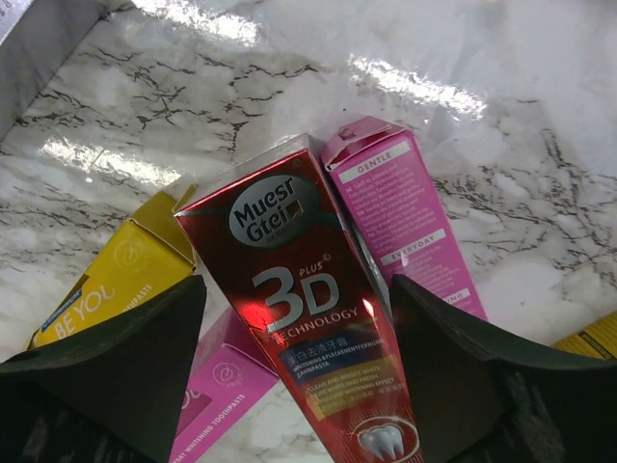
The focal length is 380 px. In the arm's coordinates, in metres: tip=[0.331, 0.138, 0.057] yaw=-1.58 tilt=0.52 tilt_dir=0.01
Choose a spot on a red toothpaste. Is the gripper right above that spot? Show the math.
Red toothpaste: pixel (268, 235)
Where the gripper would land: (295, 283)
Gap right in the image ≈ -0.009 m
Gap up in the image ≈ 0.021 m
Image right, in the arm's axes = (cos(yaw), sin(yaw)) = (cos(-1.58), sin(-1.58)) = (-0.009, -1.000)
Image up, in the arm's axes = (-sin(yaw), cos(yaw)) = (1.000, -0.009)
Move = gap right × image right + gap up × image up = -0.009 × (-0.009, -1.000) + 0.021 × (1.000, -0.009) = (0.021, 0.009) m
New position = tip + move = (0.331, 0.138) + (0.021, 0.009) = (0.352, 0.147) m
Length of the move = √(0.021² + 0.009²) = 0.023 m
Lined up (within 0.02 m)? 0.023 ≥ 0.02, so no
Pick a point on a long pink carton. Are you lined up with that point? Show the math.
Long pink carton: pixel (371, 158)
Where the gripper would land: (295, 283)
Gap right in the image ≈ 0.028 m
Gap up in the image ≈ 0.048 m
Image right, in the arm's axes = (cos(yaw), sin(yaw)) = (cos(-1.58), sin(-1.58)) = (-0.009, -1.000)
Image up, in the arm's axes = (-sin(yaw), cos(yaw)) = (1.000, -0.009)
Move = gap right × image right + gap up × image up = 0.028 × (-0.009, -1.000) + 0.048 × (1.000, -0.009) = (0.048, -0.028) m
New position = tip + move = (0.331, 0.138) + (0.048, -0.028) = (0.379, 0.110) m
Length of the move = √(0.048² + (-0.028)²) = 0.056 m
Lined up (within 0.02 m)? 0.056 ≥ 0.02, so no
